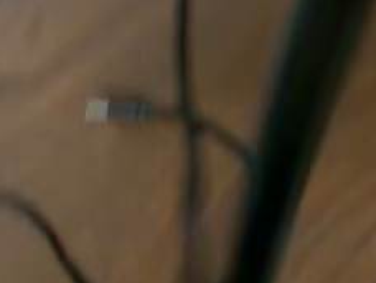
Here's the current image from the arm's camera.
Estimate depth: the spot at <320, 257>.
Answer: 0.265 m or so.
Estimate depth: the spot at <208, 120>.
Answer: 0.307 m or so.
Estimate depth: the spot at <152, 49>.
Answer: 0.334 m or so.
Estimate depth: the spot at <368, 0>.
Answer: 0.293 m or so.
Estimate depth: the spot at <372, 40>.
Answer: 0.287 m or so.
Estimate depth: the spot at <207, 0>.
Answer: 0.329 m or so.
